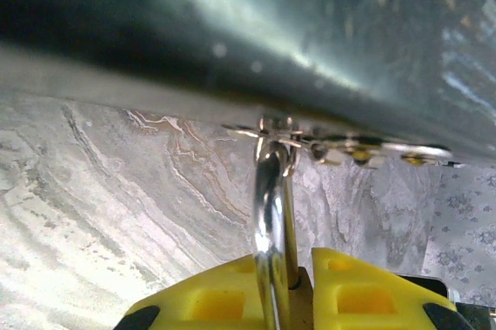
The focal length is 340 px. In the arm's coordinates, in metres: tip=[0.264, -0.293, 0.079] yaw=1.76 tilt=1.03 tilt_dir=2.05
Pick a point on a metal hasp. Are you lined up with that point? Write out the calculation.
Metal hasp: pixel (275, 161)
Where the gripper would land if lowered vertically: (142, 214)
Gap right in the image: about -0.024 m (measured parallel to the ground, though from here the point appears right of the landing spot)
Gap up in the image: about 0.036 m
Image right, in the arm's axes = (cos(yaw), sin(yaw)) = (cos(1.76), sin(1.76)) = (-0.188, 0.982)
Image up, in the arm's axes = (-sin(yaw), cos(yaw)) = (-0.982, -0.188)
Move = gap right * image right + gap up * image up = -0.024 * (-0.188, 0.982) + 0.036 * (-0.982, -0.188) = (-0.031, -0.030) m
Goal = tip + move = (0.264, -0.293) + (-0.031, -0.030) = (0.233, -0.323) m
Distance to move = sqrt((-0.031)^2 + (-0.030)^2) = 0.043 m
Lined up (within 0.02 m)? 0.043 >= 0.02, so no
